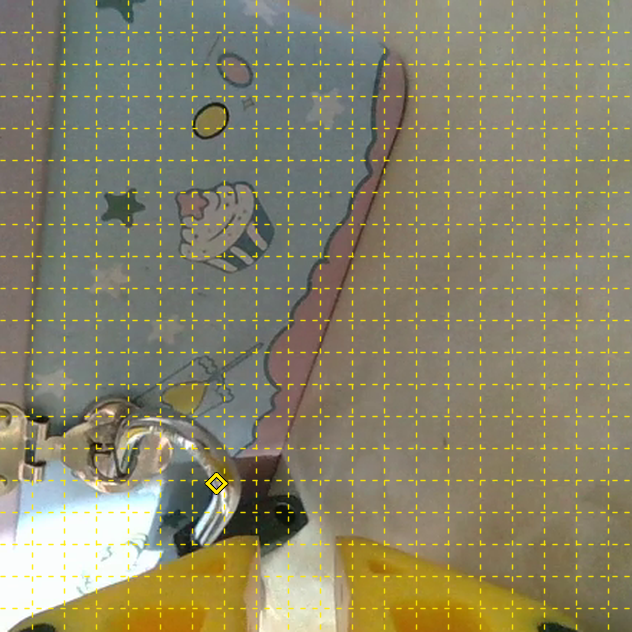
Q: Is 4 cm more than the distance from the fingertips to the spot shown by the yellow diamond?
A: Yep
